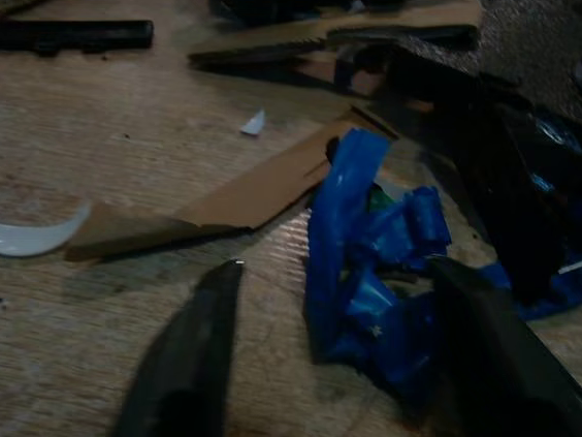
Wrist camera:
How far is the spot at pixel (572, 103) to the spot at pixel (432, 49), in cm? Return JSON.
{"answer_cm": 5.6}
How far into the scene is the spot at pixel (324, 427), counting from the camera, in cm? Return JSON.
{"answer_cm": 10.1}
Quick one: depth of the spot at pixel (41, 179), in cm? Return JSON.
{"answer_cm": 15.5}
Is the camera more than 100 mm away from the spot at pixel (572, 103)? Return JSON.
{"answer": true}
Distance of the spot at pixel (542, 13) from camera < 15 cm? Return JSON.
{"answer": false}
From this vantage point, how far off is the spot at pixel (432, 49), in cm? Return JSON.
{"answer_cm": 16.8}
